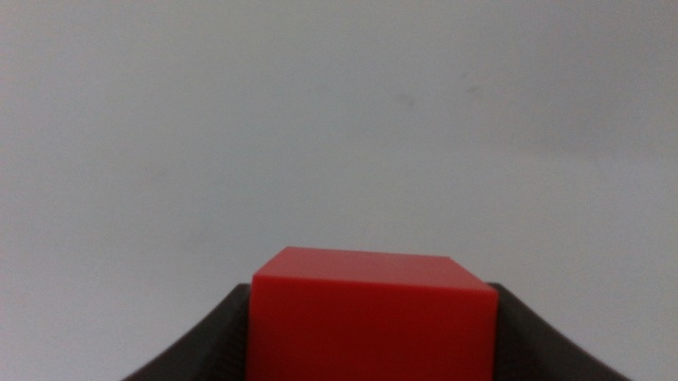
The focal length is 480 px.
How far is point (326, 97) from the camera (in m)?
0.237
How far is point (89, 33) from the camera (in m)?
0.250
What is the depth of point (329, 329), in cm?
9.9
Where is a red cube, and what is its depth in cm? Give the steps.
Pixel: (371, 316)
Endpoints: (249, 314), (496, 314)
Apparent size = 496 − 249 = 247 px
Actual size ≈ 5.3 cm
Depth = focal length × actual size / apparent size = 480 × 5.3 / 247 = 10.3 cm
